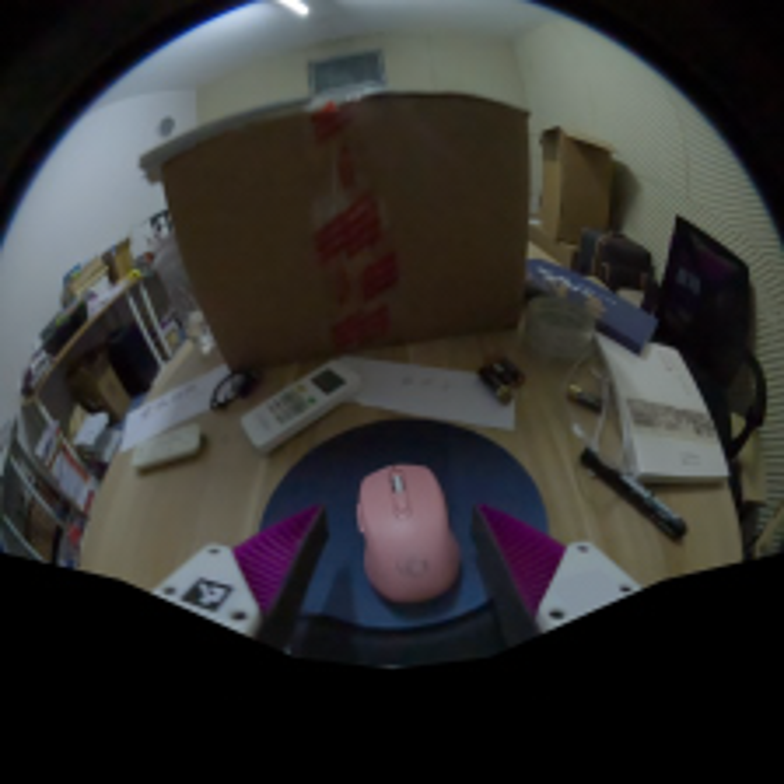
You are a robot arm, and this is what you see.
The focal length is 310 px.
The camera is 0.228 meters above the table.
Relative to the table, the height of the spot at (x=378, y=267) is 0.114 meters.
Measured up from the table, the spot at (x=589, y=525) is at 0.000 meters.
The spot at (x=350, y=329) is 0.039 meters above the table.
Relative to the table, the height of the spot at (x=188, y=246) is 0.195 meters.
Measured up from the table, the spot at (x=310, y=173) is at 0.234 meters.
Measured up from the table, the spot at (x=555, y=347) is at 0.022 meters.
